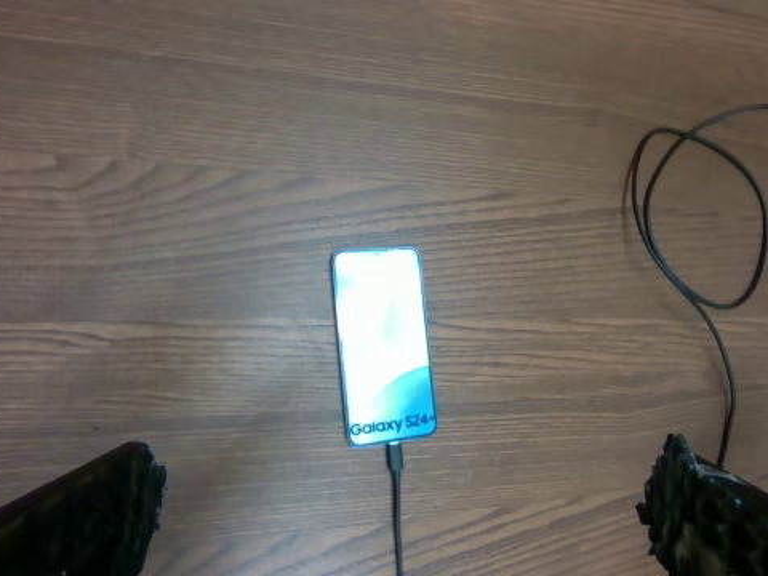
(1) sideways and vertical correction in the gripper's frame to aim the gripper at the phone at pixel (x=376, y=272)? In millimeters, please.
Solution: Go 30mm left and 106mm down.
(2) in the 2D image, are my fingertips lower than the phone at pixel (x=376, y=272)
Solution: Yes.
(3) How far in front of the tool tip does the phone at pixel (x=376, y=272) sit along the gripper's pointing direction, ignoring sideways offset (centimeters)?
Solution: About 32cm.
